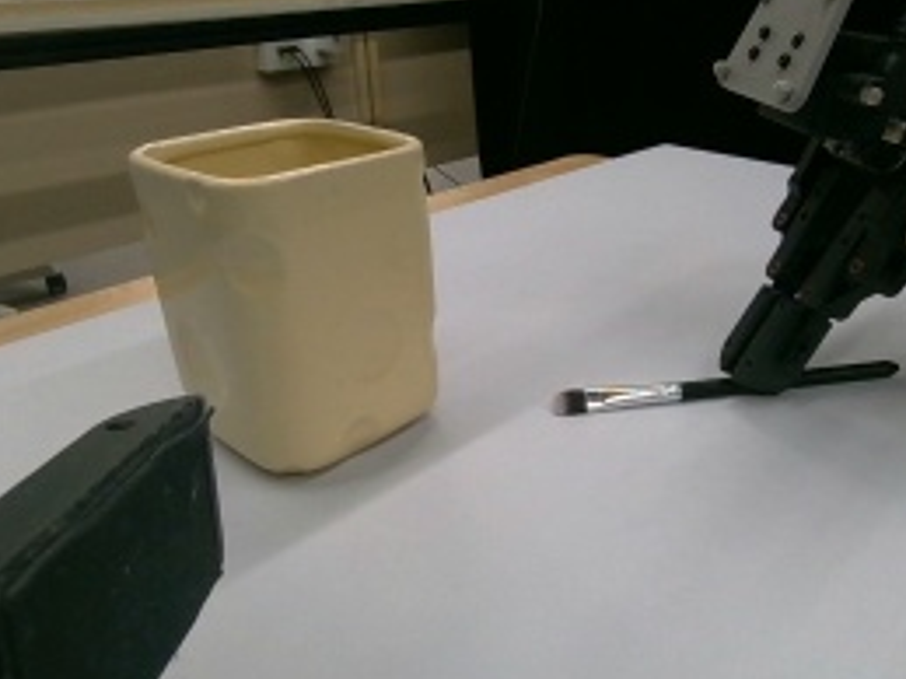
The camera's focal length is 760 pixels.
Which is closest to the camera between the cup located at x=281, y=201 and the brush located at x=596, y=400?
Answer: The cup
